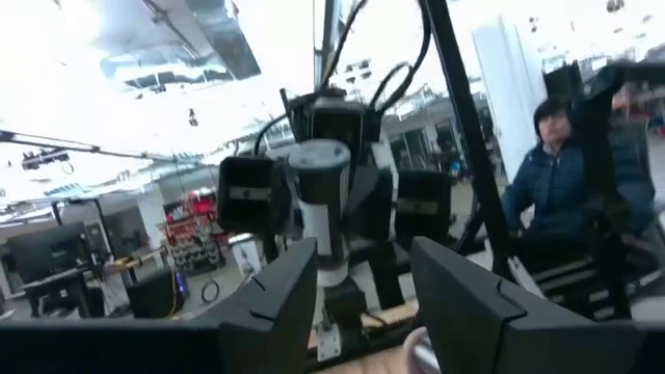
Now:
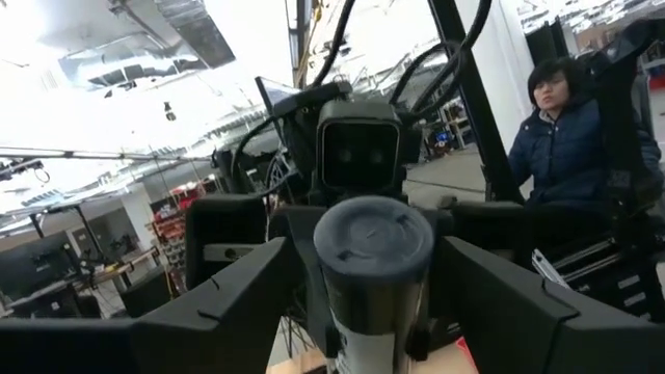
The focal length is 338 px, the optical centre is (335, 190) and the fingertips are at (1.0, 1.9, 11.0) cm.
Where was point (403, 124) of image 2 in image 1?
[365, 114]
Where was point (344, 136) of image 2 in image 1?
[328, 121]
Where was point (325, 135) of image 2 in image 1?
[314, 118]
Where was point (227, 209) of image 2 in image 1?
[247, 163]
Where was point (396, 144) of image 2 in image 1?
[360, 126]
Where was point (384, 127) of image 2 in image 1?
[353, 115]
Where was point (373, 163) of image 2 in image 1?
[346, 139]
